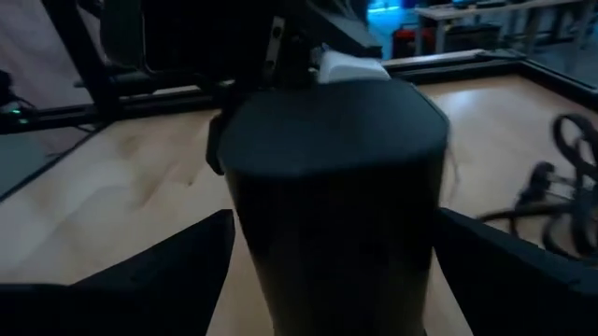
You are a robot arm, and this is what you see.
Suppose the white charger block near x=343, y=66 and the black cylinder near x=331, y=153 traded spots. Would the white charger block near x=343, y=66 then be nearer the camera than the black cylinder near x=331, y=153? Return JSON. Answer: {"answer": "yes"}
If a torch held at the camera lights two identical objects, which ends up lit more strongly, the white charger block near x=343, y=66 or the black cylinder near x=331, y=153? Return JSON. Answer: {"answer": "the black cylinder"}
